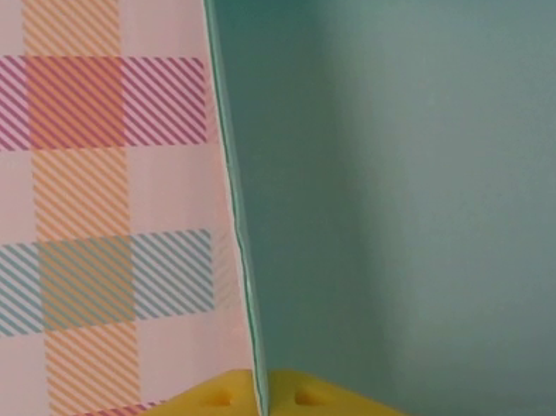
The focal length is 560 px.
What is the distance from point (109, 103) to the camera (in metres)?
0.53

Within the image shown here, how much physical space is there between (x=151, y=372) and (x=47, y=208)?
0.20 m

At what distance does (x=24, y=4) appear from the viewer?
500 millimetres

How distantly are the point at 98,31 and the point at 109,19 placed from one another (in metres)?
0.02

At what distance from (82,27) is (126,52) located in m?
0.05

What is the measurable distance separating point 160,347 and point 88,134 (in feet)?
0.74

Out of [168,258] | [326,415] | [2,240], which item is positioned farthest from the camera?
[168,258]

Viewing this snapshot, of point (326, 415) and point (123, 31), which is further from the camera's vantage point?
point (123, 31)

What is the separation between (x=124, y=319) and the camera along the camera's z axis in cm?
55.5

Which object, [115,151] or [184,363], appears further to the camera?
[184,363]

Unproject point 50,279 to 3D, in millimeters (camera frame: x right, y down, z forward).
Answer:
(-219, 69, 528)

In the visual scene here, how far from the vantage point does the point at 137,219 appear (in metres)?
0.55

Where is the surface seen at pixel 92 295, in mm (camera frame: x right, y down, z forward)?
(-183, 86, 543)

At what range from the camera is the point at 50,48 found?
1.674ft

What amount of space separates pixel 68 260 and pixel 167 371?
0.15 meters

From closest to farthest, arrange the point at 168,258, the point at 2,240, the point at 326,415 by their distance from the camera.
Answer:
the point at 326,415 < the point at 2,240 < the point at 168,258

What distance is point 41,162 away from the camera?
0.52 metres

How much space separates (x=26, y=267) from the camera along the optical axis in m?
0.52

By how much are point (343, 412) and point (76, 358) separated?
1.721 ft

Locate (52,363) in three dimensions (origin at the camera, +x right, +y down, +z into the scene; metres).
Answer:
(-0.219, 0.151, 0.535)

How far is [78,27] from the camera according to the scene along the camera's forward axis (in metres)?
0.52

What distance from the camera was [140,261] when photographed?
1.822 ft

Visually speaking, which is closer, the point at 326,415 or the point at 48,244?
the point at 326,415
